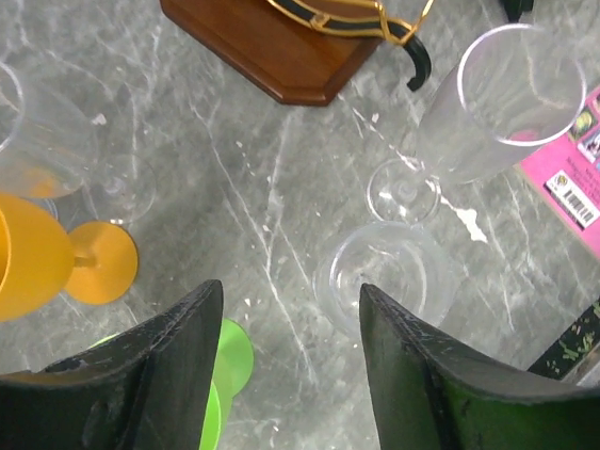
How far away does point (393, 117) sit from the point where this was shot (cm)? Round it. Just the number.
39
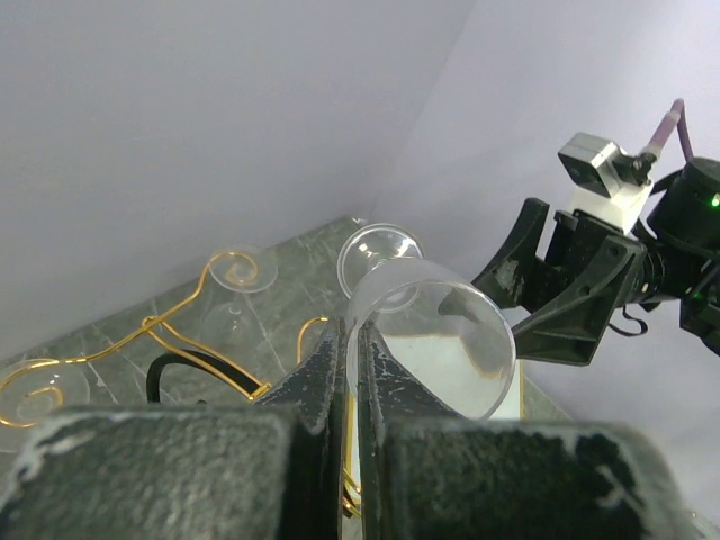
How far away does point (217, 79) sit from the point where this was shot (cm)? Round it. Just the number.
49
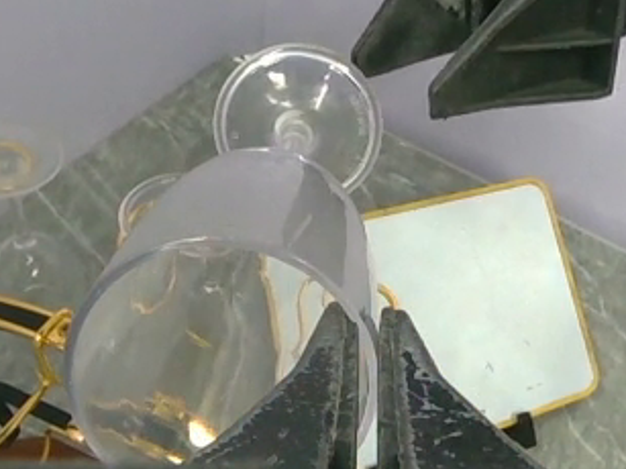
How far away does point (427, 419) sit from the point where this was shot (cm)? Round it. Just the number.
9
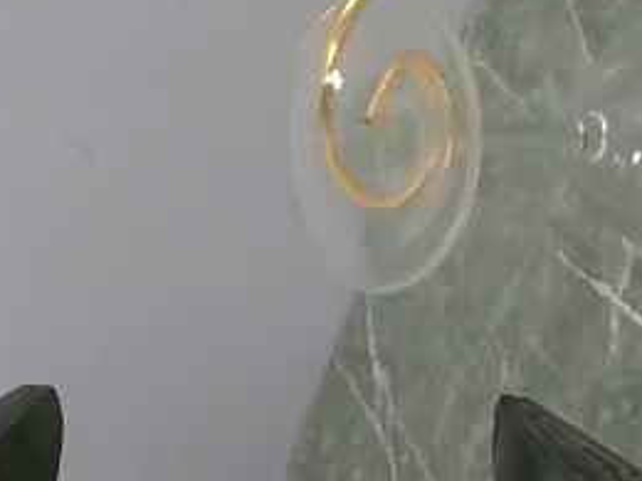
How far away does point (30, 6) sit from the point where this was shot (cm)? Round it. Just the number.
39
